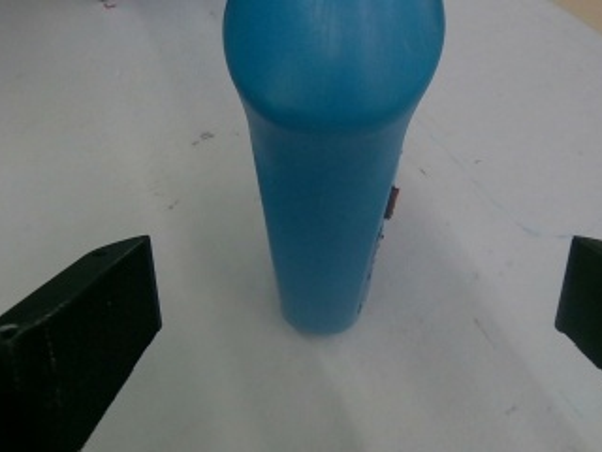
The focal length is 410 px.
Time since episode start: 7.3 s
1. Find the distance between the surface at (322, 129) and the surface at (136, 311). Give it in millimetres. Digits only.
55
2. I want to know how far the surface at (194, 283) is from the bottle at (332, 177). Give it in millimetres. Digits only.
149
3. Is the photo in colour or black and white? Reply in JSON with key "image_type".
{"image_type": "colour"}
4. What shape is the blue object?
Tapered cylinder, rounded wider top
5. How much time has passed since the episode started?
7.3 s
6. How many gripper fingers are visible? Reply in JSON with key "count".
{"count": 2}
